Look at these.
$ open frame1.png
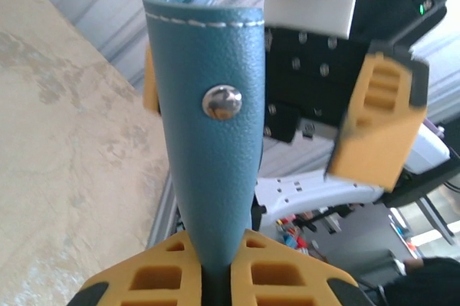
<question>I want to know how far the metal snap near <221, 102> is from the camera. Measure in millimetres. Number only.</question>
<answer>54</answer>
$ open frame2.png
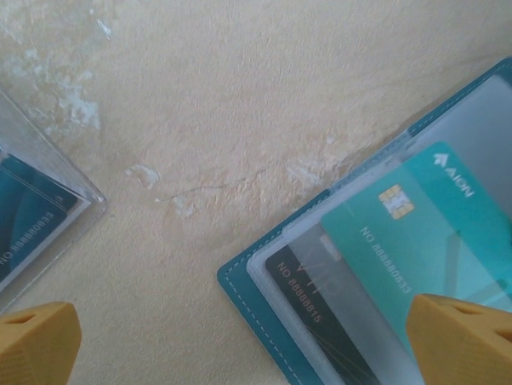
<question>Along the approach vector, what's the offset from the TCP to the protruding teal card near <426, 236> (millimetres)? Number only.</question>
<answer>32</answer>
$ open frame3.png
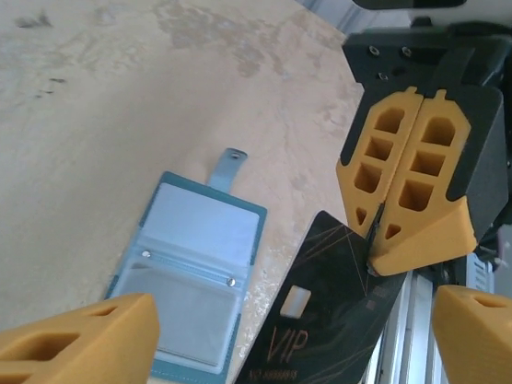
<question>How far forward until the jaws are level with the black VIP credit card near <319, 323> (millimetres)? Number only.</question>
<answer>13</answer>
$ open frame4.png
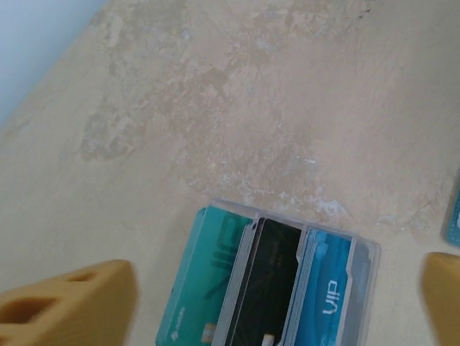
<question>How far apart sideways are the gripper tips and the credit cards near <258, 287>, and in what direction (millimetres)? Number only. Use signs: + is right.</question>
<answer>-10</answer>
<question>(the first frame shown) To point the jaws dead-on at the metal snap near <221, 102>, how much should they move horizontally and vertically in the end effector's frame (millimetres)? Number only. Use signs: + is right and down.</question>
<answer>(1, -54)</answer>
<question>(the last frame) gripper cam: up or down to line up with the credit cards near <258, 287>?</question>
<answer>down</answer>
